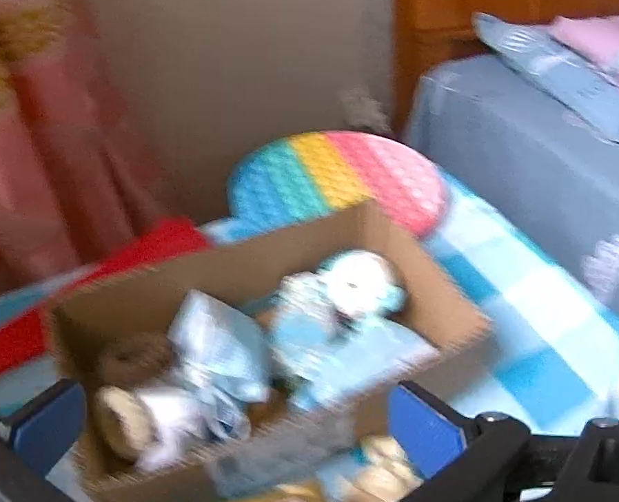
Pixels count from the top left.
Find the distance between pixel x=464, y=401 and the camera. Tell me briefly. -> Roughly 12.1 in from the viewpoint.
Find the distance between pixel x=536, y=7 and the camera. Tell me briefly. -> Roughly 42.6 in from the viewpoint.
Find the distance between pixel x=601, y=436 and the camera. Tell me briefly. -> Roughly 3.4 in from the viewpoint.
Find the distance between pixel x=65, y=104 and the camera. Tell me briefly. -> Roughly 19.5 in from the viewpoint.
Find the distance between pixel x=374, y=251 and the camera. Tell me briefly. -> Roughly 14.4 in from the viewpoint.
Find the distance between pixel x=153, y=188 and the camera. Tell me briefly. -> Roughly 39.0 in from the viewpoint.
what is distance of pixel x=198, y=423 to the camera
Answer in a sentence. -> The depth is 10.2 in.
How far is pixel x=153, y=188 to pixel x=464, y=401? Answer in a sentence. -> I'd say 32.5 in.
